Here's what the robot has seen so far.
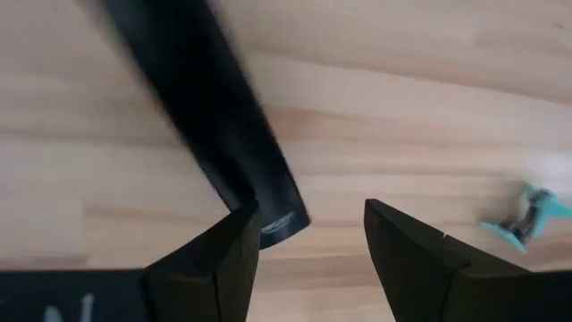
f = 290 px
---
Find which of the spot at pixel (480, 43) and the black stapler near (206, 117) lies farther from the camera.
The spot at pixel (480, 43).

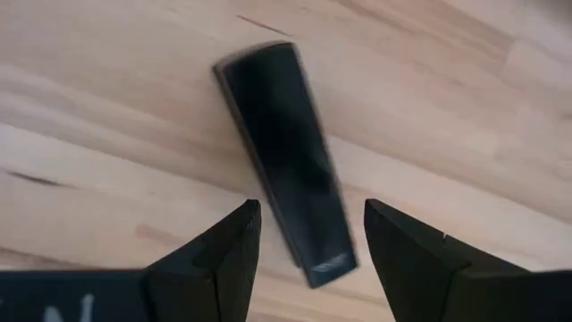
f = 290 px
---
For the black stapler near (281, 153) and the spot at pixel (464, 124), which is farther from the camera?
The spot at pixel (464, 124).

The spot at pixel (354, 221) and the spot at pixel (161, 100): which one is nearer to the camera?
The spot at pixel (161, 100).

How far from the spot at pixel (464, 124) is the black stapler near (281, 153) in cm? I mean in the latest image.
13.3cm.

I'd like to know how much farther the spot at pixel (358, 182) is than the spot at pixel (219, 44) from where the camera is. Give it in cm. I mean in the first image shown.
6.8cm.

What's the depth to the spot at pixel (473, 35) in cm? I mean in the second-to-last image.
15.5cm.

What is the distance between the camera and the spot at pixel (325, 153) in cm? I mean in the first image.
15.7cm.

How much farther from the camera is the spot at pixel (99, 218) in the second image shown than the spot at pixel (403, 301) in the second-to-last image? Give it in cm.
6.8cm.

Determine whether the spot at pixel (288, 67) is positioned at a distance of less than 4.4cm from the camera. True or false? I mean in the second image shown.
False.

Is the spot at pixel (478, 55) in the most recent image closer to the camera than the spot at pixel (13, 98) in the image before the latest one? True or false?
False.

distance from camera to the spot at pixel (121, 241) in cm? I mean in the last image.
15.1cm.

